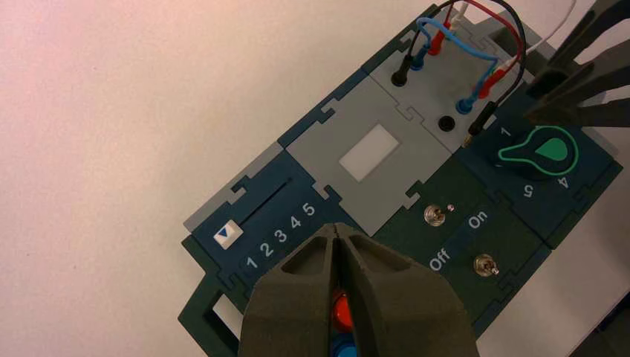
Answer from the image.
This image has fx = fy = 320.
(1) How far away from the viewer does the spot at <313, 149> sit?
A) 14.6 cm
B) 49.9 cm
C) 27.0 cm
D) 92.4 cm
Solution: C) 27.0 cm
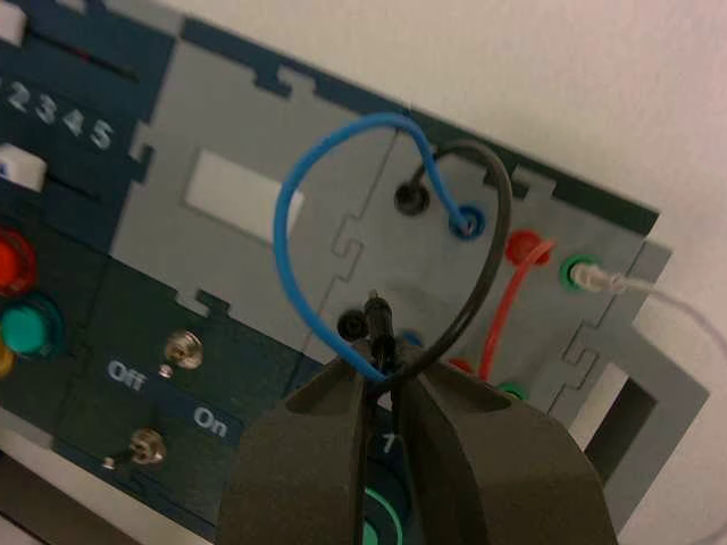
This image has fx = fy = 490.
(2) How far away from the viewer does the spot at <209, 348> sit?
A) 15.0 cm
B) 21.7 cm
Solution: B) 21.7 cm
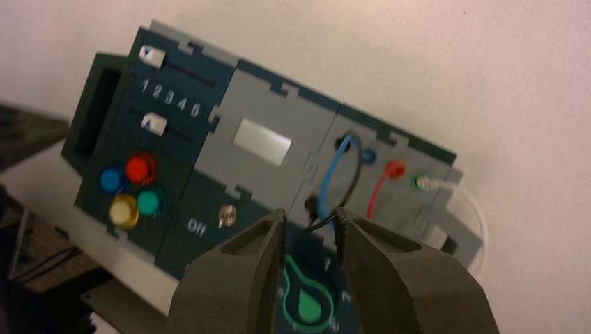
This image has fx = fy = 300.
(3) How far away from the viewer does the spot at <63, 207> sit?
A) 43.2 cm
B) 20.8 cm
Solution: A) 43.2 cm
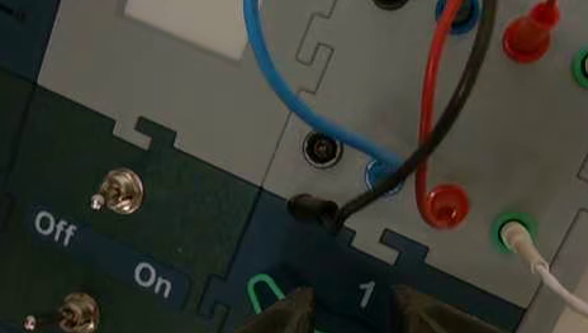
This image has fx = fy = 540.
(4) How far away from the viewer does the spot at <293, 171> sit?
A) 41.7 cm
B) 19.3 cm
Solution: B) 19.3 cm
